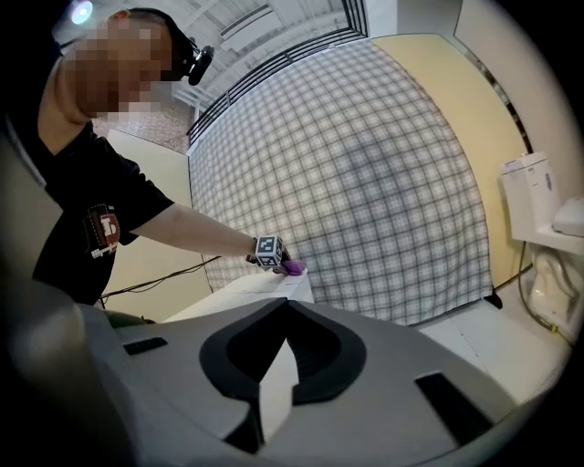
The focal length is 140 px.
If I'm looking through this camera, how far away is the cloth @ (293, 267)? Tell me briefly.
From the lens, the cloth @ (293, 267) is about 51.5 centimetres away.
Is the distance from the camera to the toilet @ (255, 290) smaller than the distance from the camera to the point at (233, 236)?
nope
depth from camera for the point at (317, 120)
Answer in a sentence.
By my estimate, the point at (317, 120) is 60.6 centimetres from the camera.
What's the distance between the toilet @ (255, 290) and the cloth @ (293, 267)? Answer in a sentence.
Measured in 3D, the distance from the toilet @ (255, 290) to the cloth @ (293, 267) is 16.2 centimetres.
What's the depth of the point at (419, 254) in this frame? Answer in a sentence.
The distance between the lens and the point at (419, 254) is 47.4 centimetres.
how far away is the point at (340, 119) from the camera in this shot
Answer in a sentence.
The point at (340, 119) lies at roughly 55.9 centimetres from the camera.
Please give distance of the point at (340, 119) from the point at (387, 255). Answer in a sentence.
A string stretched from the point at (340, 119) to the point at (387, 255) would measure 69.8 centimetres.
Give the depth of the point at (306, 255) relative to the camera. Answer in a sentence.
The camera is separated from the point at (306, 255) by 68.3 centimetres.
